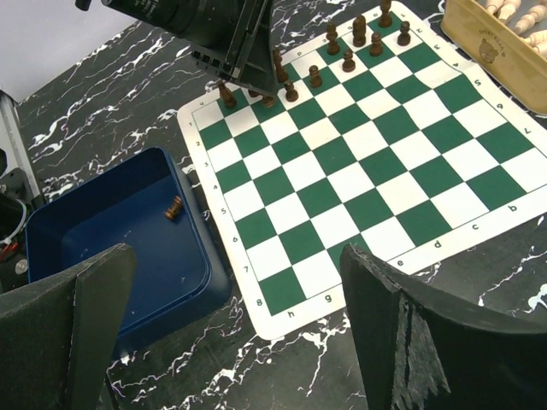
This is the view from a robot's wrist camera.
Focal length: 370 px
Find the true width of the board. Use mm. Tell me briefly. Close to 332 mm.
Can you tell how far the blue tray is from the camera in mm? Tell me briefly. Around 463 mm.
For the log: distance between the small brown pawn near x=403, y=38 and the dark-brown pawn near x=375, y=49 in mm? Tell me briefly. Close to 35 mm.
